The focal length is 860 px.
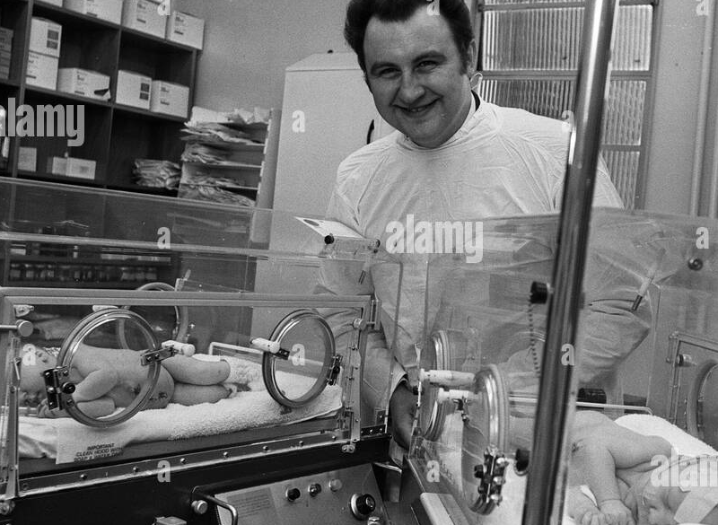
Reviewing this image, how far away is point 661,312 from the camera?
1.68m

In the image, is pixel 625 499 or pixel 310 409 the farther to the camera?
pixel 310 409

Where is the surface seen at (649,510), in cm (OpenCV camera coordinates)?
(44, 38, 127)

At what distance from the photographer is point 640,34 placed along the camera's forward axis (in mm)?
3575

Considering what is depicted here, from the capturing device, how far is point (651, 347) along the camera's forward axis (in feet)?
5.66

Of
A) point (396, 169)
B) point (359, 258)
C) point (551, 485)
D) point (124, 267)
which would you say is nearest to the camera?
point (551, 485)

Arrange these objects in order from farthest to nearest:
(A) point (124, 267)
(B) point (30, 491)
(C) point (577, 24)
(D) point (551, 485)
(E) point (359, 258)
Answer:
(C) point (577, 24) > (E) point (359, 258) > (A) point (124, 267) > (B) point (30, 491) > (D) point (551, 485)

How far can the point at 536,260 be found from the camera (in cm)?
124

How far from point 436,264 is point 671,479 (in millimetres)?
711

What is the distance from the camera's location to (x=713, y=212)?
3215 millimetres

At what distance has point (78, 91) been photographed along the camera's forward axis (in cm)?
431

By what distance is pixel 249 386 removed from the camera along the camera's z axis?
178 centimetres

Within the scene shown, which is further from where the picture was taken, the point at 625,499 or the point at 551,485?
the point at 625,499

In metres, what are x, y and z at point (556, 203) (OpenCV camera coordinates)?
(0.46, -0.14, 1.99)

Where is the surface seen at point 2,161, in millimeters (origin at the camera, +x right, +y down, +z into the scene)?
(-1589, -448, 4038)

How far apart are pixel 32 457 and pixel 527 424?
0.74 meters

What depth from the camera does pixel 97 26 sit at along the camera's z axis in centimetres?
440

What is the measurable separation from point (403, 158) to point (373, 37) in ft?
1.20

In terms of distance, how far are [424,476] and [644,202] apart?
2251mm

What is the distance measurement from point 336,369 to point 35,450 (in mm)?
622

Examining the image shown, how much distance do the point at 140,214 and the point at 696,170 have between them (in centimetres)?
219

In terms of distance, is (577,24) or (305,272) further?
(577,24)

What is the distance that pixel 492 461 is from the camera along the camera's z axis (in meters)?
1.13
